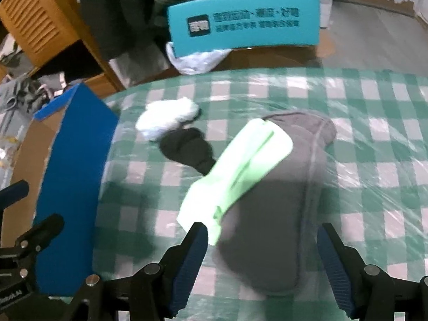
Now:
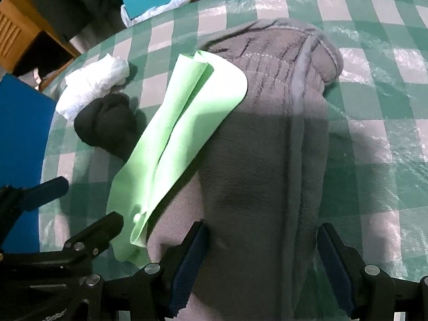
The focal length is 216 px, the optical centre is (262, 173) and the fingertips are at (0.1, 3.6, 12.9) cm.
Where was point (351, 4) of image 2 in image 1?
[346, 85]
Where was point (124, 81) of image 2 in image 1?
[193, 118]
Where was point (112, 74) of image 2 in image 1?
[189, 113]
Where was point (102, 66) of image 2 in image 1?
[181, 105]
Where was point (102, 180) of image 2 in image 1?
[174, 185]
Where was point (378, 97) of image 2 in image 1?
[355, 149]
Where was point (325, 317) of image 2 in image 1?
[322, 271]
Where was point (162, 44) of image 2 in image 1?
[222, 97]
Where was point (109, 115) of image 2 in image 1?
[191, 143]
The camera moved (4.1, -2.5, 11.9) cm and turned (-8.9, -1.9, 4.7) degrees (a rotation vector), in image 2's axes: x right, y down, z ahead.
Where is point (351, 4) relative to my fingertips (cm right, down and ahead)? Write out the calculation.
Match in image 1: (346, 85)
Lens distortion: too large to triangulate
Depth ≈ 15.1 cm
Right of the camera ≈ 8.7 cm
Down from the camera ≈ -16.7 cm
From the fingertips = (right, down, depth) − fingertips = (8.7, -16.7, 15.1) − (0.1, 3.6, 12.9) = (8.6, -20.3, 2.2) cm
If I closed now, would that point be between the fingertips? no
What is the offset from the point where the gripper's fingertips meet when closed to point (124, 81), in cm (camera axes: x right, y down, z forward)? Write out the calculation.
Match in image 1: (193, 118)
Lens distortion: too large to triangulate
Depth ≈ 17.6 cm
Right of the camera ≈ -14.3 cm
Down from the camera ≈ -9.5 cm
From the fingertips = (right, down, depth) − fingertips = (-14.3, -9.5, 17.6) − (0.1, 3.6, 12.9) = (-14.4, -13.1, 4.7) cm
If I closed now, would that point be between the fingertips? no
